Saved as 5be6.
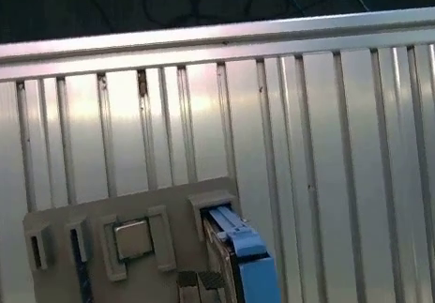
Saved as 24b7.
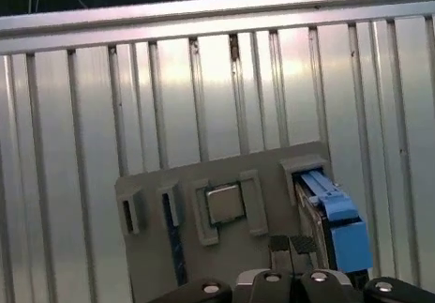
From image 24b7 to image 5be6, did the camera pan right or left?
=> right
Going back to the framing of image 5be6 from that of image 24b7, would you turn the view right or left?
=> right
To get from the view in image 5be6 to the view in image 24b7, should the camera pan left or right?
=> left
